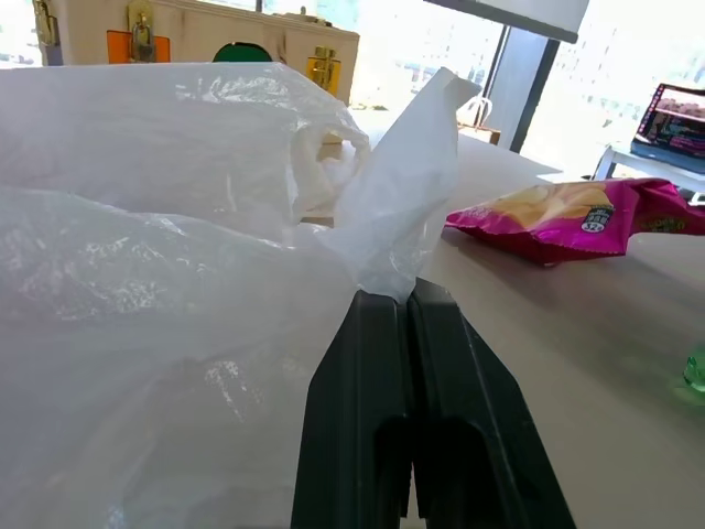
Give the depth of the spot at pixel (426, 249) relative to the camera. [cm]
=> It's roughly 9.5 cm from the lens.
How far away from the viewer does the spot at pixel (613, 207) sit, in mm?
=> Depth: 285 mm.
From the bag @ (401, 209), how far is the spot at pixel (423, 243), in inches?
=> Close to 0.3 in.
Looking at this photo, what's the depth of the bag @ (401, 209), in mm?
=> 92 mm, roughly.
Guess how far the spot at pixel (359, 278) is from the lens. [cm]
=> The depth is 9.3 cm.
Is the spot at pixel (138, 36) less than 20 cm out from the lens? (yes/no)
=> No
